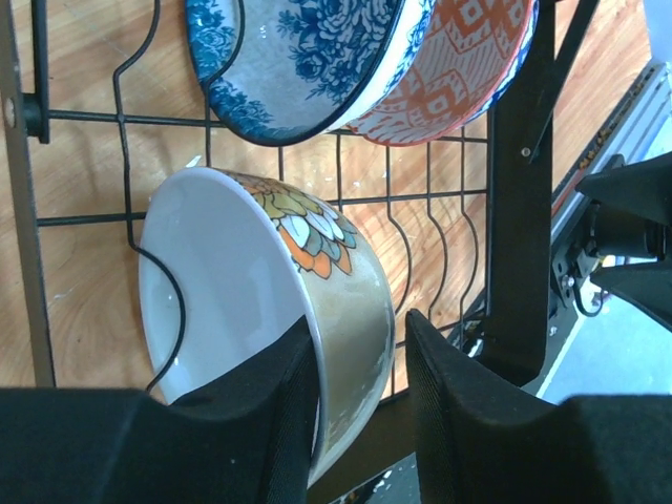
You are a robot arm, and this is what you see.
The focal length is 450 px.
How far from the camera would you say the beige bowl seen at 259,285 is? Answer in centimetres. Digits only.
18.1

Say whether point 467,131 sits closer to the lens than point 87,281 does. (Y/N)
N

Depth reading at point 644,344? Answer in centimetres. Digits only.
63.4

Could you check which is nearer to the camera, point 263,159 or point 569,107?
point 263,159

